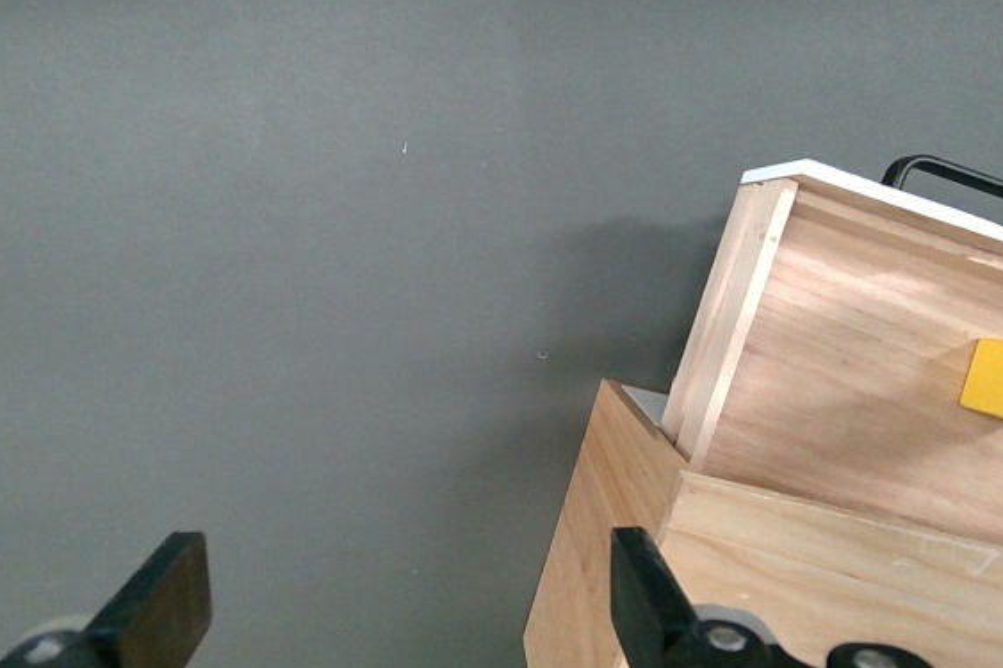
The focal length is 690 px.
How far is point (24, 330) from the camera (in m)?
0.575
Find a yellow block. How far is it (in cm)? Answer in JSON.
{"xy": [991, 391], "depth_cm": 45.4}
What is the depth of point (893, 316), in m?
0.457
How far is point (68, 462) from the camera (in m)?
0.598
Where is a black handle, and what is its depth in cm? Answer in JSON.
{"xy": [932, 164], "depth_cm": 41.5}
